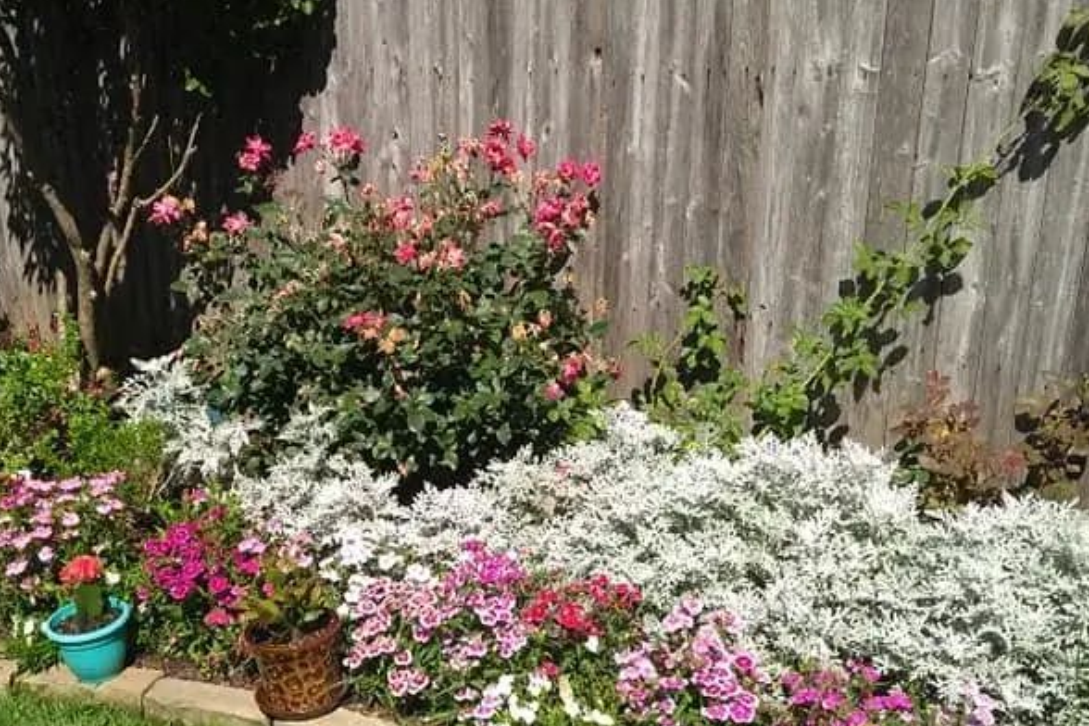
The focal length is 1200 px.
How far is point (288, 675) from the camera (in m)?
3.186
